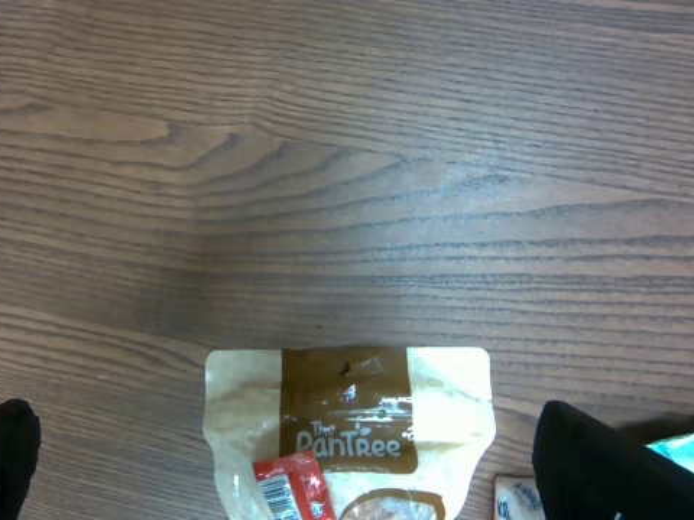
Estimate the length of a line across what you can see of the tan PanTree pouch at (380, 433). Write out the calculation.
True size ≈ 15.5 cm
Edges: (204, 433), (493, 433)
Apparent size = 493 − 204 = 289 px
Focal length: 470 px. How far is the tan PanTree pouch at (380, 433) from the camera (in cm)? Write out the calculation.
Depth = focal length × true size ÷ apparent size = 470 × 15.5 ÷ 289 = 25.2 cm
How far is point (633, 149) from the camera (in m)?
0.240
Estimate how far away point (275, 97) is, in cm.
25.9
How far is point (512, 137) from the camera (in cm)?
24.7
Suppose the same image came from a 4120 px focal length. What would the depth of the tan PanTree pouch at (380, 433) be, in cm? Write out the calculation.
Depth = focal length × true size ÷ apparent size = 4120 × 15.5 ÷ 289 = 221.0 cm
